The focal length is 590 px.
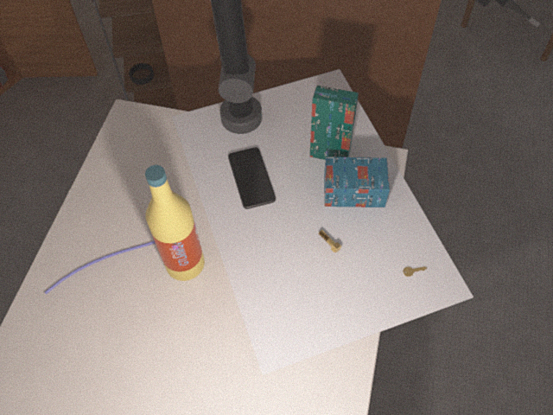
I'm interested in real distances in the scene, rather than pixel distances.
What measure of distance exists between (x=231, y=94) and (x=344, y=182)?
0.973ft

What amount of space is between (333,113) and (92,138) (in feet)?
4.952

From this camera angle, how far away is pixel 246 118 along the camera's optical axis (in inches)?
50.45

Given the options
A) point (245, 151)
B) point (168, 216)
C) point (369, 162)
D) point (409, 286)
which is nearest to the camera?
point (168, 216)

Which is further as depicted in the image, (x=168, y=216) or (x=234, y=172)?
(x=234, y=172)

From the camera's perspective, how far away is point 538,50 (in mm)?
2588

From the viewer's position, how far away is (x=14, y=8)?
224.5 centimetres

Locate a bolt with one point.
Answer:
(330,241)

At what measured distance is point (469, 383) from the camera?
182.4 cm

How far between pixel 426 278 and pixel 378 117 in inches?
26.15

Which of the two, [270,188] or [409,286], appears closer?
[409,286]

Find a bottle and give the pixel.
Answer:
[173,227]

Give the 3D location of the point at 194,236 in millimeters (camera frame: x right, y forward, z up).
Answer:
(-143, 1026, -51)

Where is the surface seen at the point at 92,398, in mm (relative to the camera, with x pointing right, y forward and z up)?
(-314, 1003, -326)

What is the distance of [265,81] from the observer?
1.636 metres

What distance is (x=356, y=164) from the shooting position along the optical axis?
1172mm

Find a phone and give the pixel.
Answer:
(251, 178)

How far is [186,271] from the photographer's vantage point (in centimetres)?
108.7

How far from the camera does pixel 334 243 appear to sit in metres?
1.136

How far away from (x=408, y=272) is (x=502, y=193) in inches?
49.10
